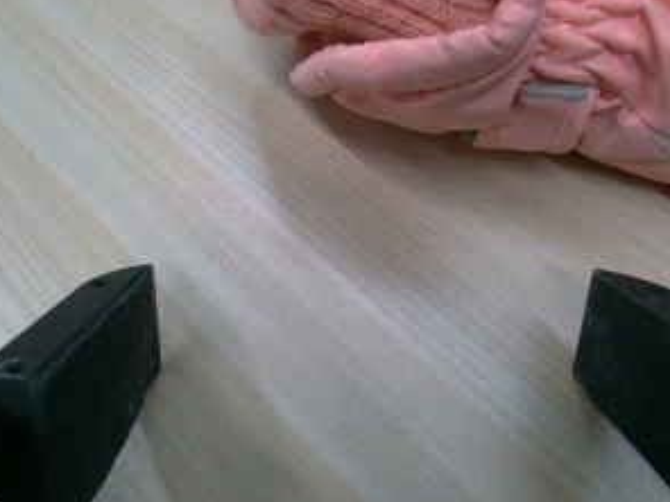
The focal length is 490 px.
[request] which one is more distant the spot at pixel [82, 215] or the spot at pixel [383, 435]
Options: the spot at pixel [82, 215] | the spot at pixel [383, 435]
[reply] the spot at pixel [82, 215]
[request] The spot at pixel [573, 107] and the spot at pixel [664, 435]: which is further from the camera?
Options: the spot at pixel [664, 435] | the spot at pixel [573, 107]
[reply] the spot at pixel [573, 107]
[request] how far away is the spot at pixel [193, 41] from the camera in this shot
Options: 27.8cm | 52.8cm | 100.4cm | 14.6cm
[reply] 14.6cm
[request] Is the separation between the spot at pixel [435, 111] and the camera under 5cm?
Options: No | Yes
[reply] No
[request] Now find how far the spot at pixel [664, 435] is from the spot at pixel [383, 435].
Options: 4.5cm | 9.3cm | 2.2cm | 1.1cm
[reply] 4.5cm
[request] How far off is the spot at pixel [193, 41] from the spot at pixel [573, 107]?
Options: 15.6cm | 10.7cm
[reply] 10.7cm
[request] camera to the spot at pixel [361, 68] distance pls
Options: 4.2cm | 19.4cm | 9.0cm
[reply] 9.0cm
